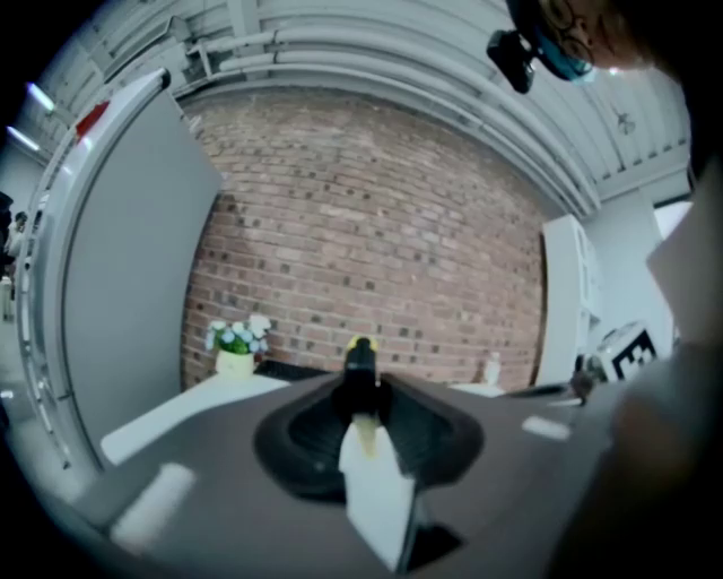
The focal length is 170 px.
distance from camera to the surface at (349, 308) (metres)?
It's 0.677 m away.
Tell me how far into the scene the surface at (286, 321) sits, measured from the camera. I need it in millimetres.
Approximately 632 mm.
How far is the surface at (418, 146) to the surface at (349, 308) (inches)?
Roughly 39.9 in in a straight line.
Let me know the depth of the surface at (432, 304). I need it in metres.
Roughly 0.737 m from the viewpoint.
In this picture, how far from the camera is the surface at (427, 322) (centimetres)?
I'd estimate 72.8 cm.
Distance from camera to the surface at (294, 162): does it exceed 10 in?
yes
